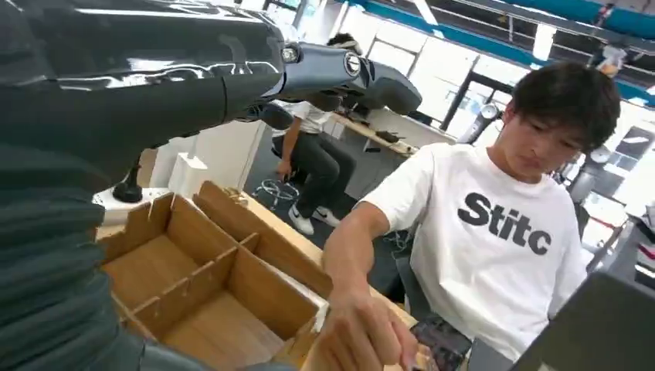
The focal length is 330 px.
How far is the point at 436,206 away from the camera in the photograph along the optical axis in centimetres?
78.2

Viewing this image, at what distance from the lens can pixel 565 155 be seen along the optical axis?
657 millimetres

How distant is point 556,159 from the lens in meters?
0.666

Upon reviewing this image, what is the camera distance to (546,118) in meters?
0.628

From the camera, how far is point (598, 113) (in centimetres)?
59.6

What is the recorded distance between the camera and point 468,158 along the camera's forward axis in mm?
800
